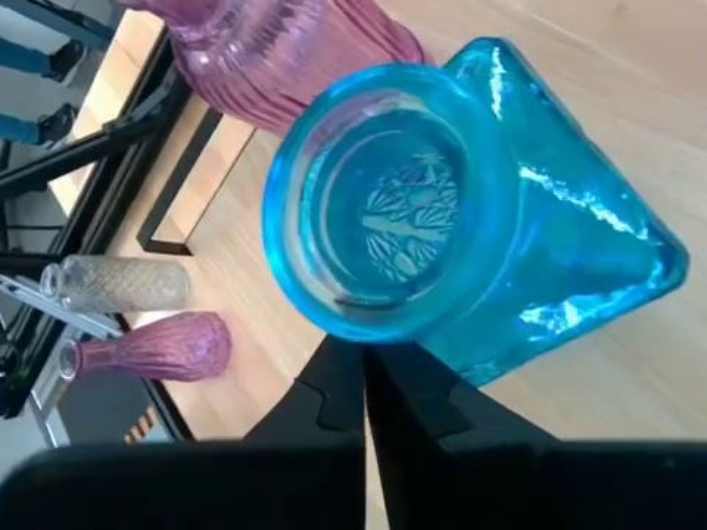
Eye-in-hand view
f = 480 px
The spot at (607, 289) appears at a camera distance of 105 mm.
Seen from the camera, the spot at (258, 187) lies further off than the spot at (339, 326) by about 367 mm.
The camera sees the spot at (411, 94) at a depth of 94 mm.
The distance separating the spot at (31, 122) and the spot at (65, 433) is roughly 1503 mm.
